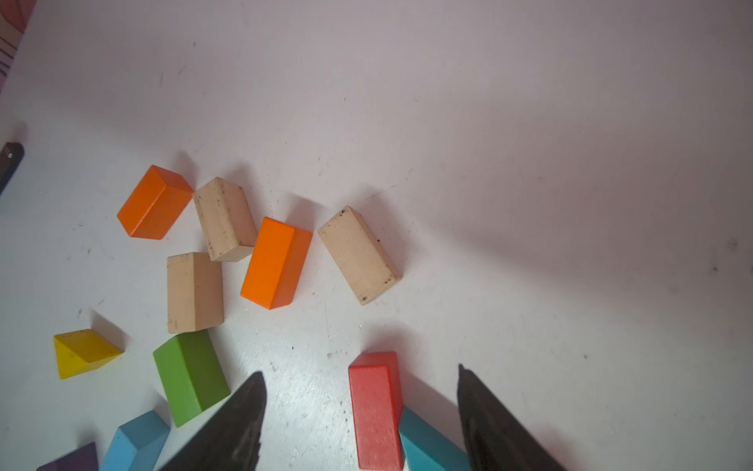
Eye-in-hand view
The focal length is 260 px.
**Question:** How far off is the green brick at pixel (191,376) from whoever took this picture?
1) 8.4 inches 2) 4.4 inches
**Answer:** 1

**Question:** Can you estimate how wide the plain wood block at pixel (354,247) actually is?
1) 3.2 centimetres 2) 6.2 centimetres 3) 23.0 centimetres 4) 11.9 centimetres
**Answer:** 1

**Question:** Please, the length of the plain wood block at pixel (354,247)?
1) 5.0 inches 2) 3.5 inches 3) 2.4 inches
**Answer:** 3

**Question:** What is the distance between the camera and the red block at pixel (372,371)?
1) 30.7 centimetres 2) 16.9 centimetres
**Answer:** 2

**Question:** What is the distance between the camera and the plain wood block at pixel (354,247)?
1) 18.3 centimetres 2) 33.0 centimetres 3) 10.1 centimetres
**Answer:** 1

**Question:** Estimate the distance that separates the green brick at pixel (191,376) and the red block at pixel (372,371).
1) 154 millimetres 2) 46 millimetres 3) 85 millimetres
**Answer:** 1

